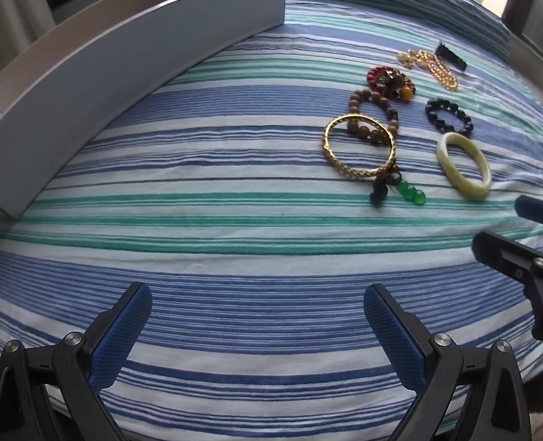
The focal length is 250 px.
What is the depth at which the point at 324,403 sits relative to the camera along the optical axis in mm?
128

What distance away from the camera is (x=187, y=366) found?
0.135 metres

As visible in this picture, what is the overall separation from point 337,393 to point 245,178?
0.169 m

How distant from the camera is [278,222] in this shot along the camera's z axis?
180 millimetres

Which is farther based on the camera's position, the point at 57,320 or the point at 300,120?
the point at 300,120

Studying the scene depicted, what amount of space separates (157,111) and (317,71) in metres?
0.191

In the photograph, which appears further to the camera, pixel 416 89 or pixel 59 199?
pixel 416 89

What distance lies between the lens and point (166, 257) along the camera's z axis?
0.548ft

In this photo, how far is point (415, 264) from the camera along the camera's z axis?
167 millimetres

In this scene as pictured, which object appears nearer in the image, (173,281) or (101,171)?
(173,281)

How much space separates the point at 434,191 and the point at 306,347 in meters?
0.172

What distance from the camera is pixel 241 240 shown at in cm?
17.4

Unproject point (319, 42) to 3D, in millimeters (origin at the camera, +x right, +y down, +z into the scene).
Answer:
(74, -261, 302)

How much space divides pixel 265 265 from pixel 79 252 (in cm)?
15.4

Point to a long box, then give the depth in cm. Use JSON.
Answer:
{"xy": [114, 76], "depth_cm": 19.2}

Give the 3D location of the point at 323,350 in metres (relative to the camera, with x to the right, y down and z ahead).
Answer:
(0.034, 0.082, 0.143)

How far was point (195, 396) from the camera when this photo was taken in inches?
5.00

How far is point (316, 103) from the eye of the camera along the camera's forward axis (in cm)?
23.7
